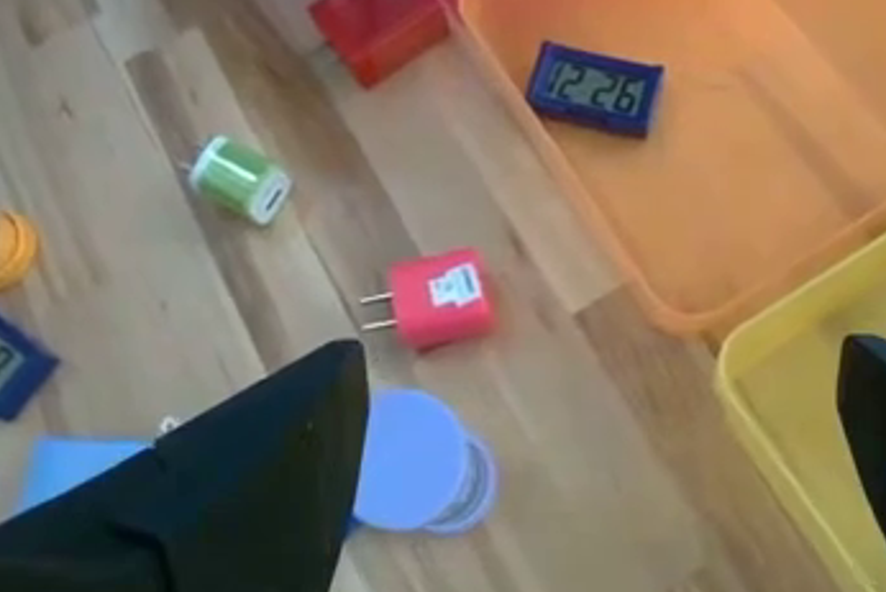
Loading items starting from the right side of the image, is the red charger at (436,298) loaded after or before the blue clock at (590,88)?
after
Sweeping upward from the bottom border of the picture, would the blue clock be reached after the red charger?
yes
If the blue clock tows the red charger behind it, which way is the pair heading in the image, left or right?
right
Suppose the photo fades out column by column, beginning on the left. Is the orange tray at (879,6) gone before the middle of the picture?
no
